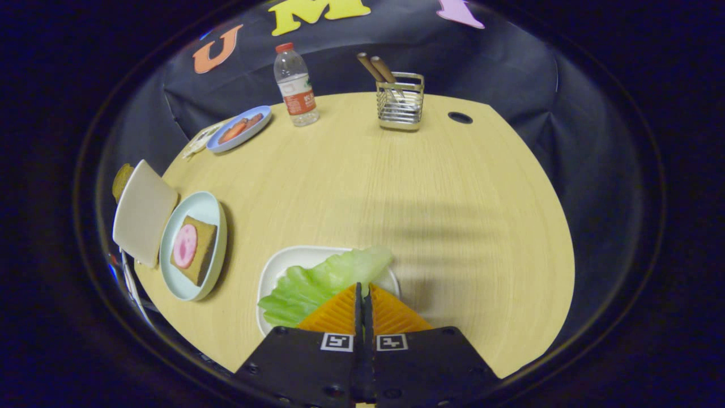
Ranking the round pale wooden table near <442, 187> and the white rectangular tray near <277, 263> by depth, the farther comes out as the round pale wooden table.
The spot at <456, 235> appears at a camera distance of 17.6 centimeters.
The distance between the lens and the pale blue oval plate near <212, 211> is 20.2 centimeters.
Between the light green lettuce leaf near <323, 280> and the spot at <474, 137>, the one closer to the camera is the light green lettuce leaf near <323, 280>.
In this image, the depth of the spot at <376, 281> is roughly 15.3 centimeters.
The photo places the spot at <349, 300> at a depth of 11.1 centimeters.
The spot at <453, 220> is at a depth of 18.7 centimeters.
